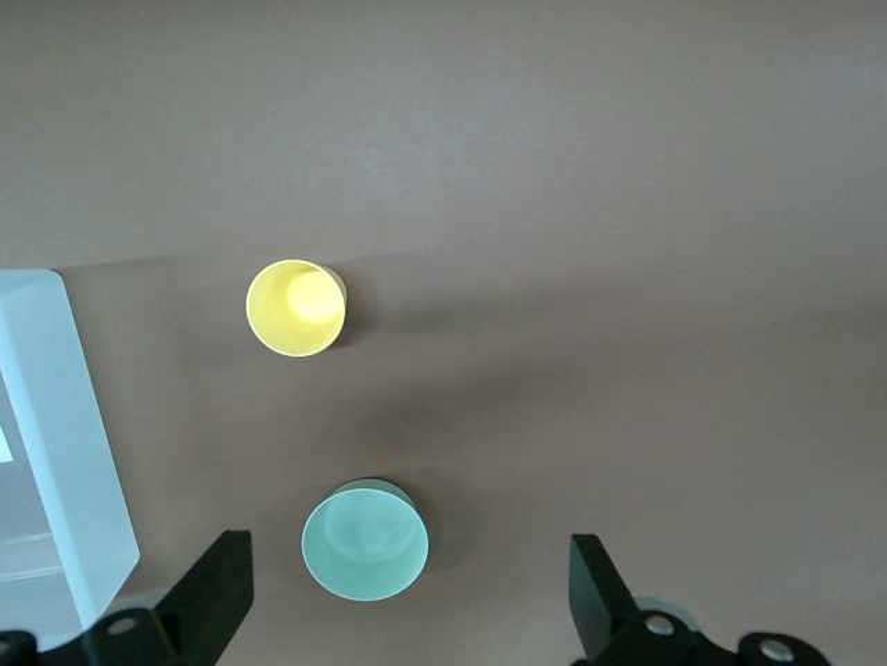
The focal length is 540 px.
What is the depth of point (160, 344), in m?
0.505
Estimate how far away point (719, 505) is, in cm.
55.8
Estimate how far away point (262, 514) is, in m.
0.543
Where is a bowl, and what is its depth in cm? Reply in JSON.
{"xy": [362, 540], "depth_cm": 54.1}
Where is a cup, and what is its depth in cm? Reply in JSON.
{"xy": [295, 310], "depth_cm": 47.9}
